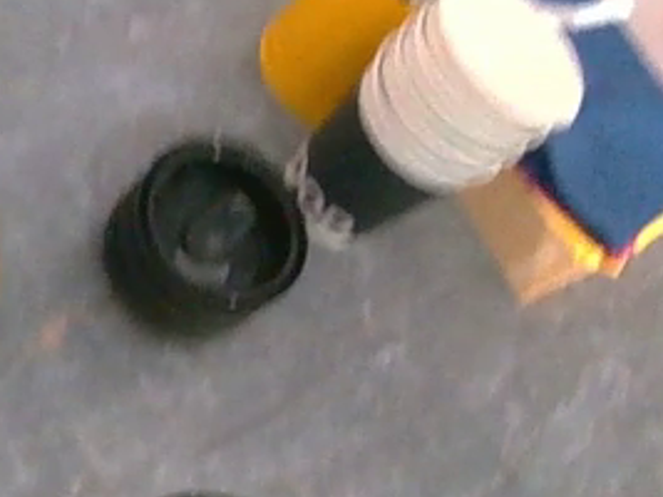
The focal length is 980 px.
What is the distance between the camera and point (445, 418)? 0.58 m
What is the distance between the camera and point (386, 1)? 0.54 m
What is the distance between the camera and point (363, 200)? 0.54 m
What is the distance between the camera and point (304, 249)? 0.48 m
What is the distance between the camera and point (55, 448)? 0.44 m
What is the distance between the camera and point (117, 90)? 0.55 m
